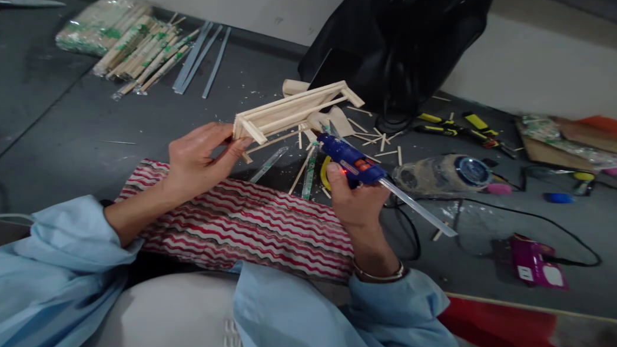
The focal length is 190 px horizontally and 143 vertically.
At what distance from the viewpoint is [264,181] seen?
331mm

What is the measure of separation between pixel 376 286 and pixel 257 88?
19.49 inches

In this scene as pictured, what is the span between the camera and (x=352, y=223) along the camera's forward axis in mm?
264

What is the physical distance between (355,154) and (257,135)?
0.13 metres

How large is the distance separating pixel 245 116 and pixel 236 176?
20.1cm

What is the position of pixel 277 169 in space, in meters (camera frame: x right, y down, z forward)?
(-0.058, -0.011, 0.349)

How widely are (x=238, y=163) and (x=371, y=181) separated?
0.703 ft

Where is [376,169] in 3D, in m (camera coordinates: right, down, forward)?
(0.068, -0.007, 0.226)

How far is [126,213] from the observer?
17.3 centimetres

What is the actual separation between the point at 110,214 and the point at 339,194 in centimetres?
27.5

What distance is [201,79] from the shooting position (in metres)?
0.33

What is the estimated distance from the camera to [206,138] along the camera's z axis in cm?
16.2

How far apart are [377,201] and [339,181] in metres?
0.05

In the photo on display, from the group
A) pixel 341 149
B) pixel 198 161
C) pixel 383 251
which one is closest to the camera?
pixel 198 161

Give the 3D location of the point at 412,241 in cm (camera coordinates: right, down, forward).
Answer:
(18.4, 16.5, 43.7)

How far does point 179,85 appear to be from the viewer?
1.001ft

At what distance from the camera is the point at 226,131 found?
6.78 inches

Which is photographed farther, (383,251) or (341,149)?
(383,251)

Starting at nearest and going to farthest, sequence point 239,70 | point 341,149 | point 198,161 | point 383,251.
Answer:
point 198,161, point 341,149, point 383,251, point 239,70

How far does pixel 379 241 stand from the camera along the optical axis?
28.9cm

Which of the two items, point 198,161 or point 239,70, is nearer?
point 198,161

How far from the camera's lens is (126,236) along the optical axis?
18.7 cm
